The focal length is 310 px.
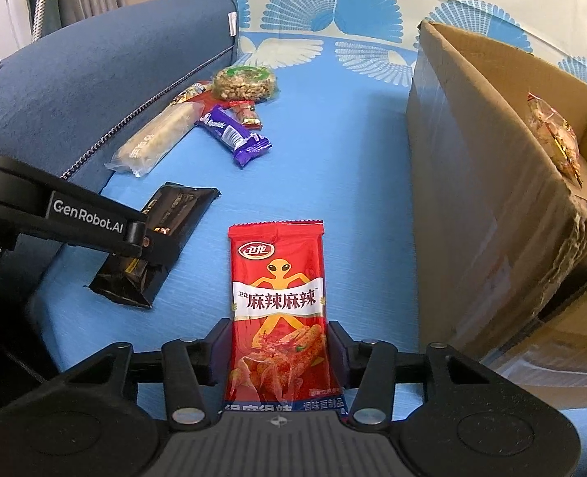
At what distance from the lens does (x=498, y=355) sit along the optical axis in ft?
0.276

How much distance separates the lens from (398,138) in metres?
0.318

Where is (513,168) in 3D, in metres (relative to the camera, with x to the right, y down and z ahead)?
(0.072, -0.024, 0.080)

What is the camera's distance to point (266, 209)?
240mm

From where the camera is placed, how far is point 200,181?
0.875ft

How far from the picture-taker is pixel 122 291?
171 mm

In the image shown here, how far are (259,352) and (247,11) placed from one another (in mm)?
634

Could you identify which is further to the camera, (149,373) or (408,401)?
(408,401)

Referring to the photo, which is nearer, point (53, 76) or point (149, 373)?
point (149, 373)

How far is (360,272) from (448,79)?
140mm

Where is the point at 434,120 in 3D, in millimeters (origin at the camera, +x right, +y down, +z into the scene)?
(103, -86, 194)

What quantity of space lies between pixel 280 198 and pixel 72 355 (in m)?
0.197

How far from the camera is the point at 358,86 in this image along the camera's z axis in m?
0.418

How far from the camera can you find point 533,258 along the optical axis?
6.5cm

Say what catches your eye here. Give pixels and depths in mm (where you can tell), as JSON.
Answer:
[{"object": "red spicy-snack pack", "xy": [279, 304], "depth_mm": 153}, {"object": "snack bag", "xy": [554, 135]}, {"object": "black pack", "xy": [168, 226]}, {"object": "cardboard box", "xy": [488, 185], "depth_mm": 100}]

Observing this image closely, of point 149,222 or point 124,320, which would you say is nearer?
point 124,320

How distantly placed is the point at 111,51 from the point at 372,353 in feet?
1.189

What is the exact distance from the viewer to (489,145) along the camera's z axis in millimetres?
100
